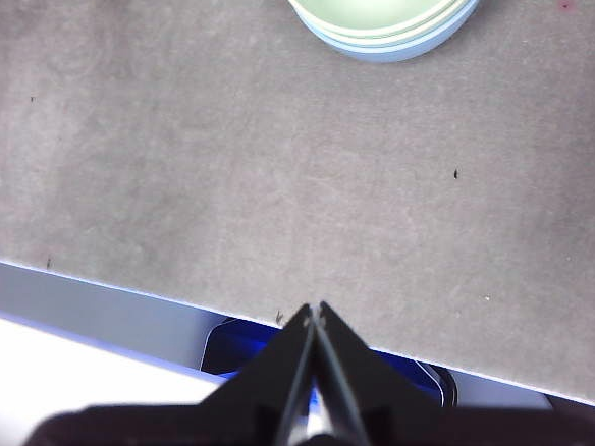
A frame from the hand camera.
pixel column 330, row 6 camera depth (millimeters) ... 347
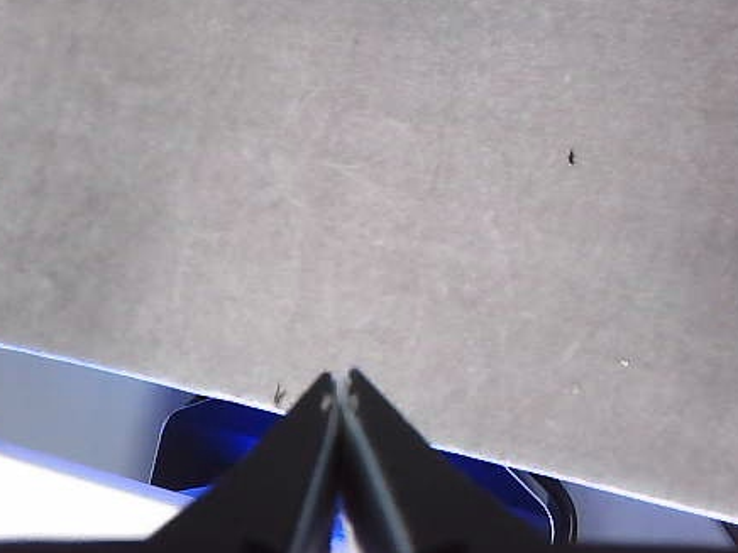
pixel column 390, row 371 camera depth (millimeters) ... 330
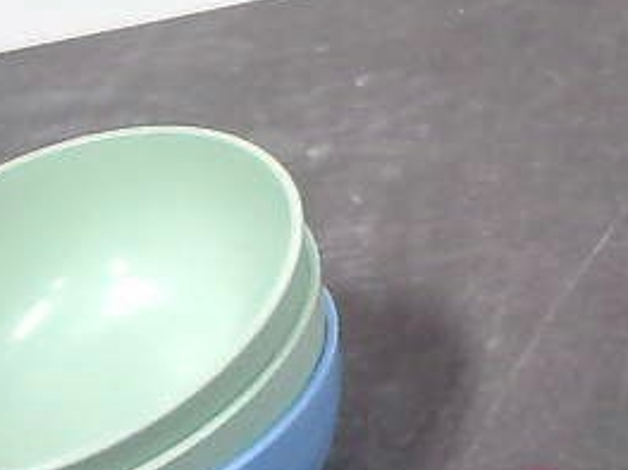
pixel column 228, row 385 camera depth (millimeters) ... 254
